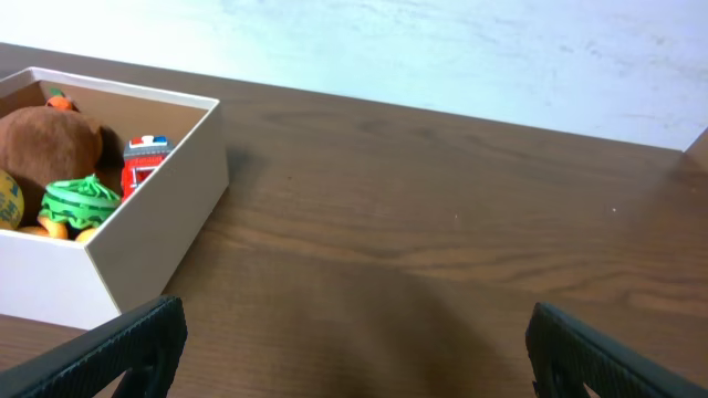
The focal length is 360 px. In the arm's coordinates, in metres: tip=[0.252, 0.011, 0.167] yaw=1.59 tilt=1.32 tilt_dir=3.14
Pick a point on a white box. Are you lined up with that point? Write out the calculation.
White box: pixel (72, 283)
Where the gripper would land if lowered straight down: below the picture
Offset right in the picture ≈ -0.160 m
Offset up in the picture ≈ 0.081 m
Picture right, in the arm's axes = (cos(yaw), sin(yaw)) = (cos(1.59), sin(1.59)) = (-0.019, 1.000)
Picture up, in the arm's axes = (-sin(yaw), cos(yaw)) = (-1.000, -0.019)
Move = offset right × picture right + offset up × picture up = -0.160 × (-0.019, 1.000) + 0.081 × (-1.000, -0.019) = (-0.078, -0.162) m
Target = tip + move = (0.252, 0.011) + (-0.078, -0.162) = (0.174, -0.151) m
Length of the move = √((-0.078)² + (-0.162)²) = 0.180 m
Lined up (within 0.02 m)? 0.180 ≥ 0.02, so no
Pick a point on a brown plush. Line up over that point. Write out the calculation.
Brown plush: pixel (50, 137)
Where the gripper would land if lowered straight down: below the picture
Offset right in the picture ≈ -0.235 m
Offset up in the picture ≈ 0.198 m
Picture right, in the arm's axes = (cos(yaw), sin(yaw)) = (cos(1.59), sin(1.59)) = (-0.019, 1.000)
Picture up, in the arm's axes = (-sin(yaw), cos(yaw)) = (-1.000, -0.019)
Move = offset right × picture right + offset up × picture up = -0.235 × (-0.019, 1.000) + 0.198 × (-1.000, -0.019) = (-0.194, -0.239) m
Target = tip + move = (0.252, 0.011) + (-0.194, -0.239) = (0.058, -0.228) m
Length of the move = √((-0.194)² + (-0.239)²) = 0.308 m
Lined up before moving (within 0.02 m)? 0.308 ≥ 0.02, so no
